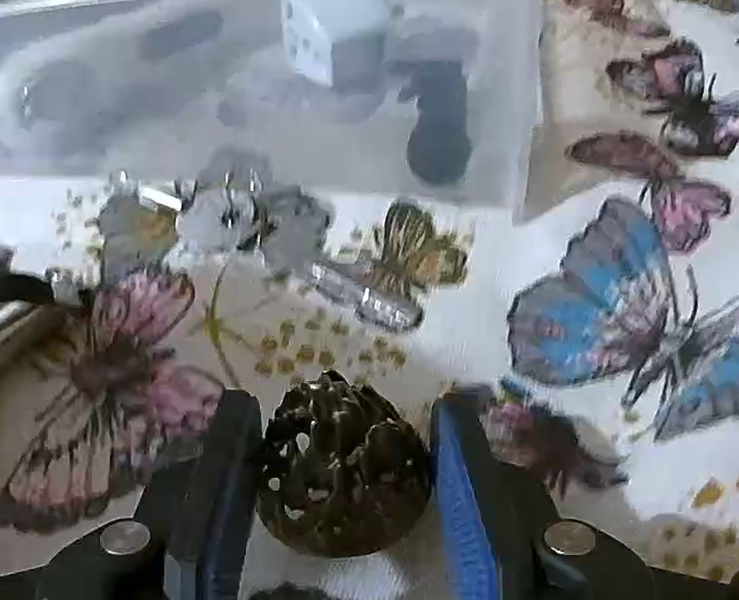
> 12 in — is the spot at pixel 141,291 closer than that to the camera?
yes
> Of the spot at pixel 382,527 and the spot at pixel 302,255, is the latter farther from the camera?
yes
> Give me the direct distance from the spot at pixel 505,268 to the spot at pixel 188,49. Give it in inches. Just the number.
4.2
> I want to know how far the spot at pixel 114,27 is from the camera. Give it in inches. Just the number.
6.7
> Less than 3 in from the camera: is that where the spot at pixel 554,236 is?
no
> Please compute the straight-line distance between the spot at pixel 114,27 and the spot at pixel 302,255. Give it in inches. Just the number.
3.4
> Not the pixel distance, the real one: how far is the spot at pixel 554,236 from the spot at pixel 141,291 (inches)? Just the number.
4.7
